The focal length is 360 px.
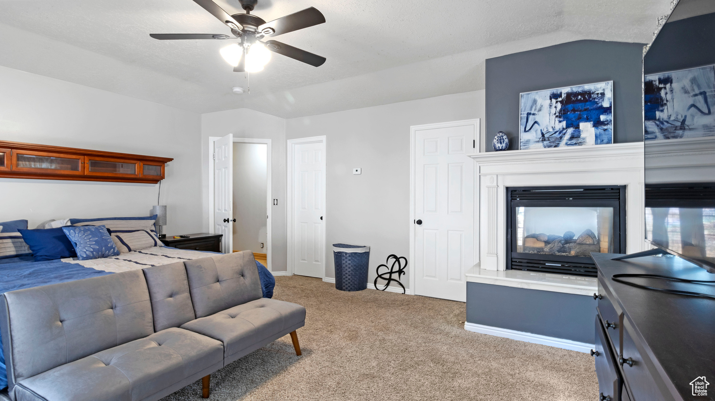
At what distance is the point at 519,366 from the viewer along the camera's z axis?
2.47m

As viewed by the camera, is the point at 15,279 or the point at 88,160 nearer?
the point at 15,279

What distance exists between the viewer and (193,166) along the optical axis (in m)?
5.08

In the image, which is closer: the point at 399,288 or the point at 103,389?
the point at 103,389

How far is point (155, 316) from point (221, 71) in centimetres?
261

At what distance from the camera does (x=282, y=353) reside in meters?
2.64

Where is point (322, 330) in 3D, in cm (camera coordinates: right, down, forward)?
(-30, 113, 311)

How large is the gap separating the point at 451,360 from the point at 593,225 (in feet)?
5.44

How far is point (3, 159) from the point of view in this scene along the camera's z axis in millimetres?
3275

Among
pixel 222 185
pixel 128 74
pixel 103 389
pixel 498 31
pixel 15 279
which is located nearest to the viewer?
pixel 103 389

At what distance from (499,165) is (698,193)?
7.23ft

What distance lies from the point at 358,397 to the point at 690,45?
214cm

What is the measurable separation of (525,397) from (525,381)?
20 centimetres

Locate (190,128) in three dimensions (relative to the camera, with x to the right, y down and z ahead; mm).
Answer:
(-2359, -1025, 5059)

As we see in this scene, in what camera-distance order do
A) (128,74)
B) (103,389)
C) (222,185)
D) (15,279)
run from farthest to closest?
(222,185) > (128,74) > (15,279) > (103,389)

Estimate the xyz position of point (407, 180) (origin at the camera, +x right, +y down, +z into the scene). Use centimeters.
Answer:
(61, -25, 439)

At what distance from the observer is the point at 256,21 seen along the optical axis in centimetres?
222

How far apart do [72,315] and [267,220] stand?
3.52 m

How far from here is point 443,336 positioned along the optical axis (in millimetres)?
3002

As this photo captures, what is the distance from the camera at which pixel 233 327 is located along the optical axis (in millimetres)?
2129

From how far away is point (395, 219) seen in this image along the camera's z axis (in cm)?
449

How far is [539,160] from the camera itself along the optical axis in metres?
3.01

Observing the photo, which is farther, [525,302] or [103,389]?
[525,302]
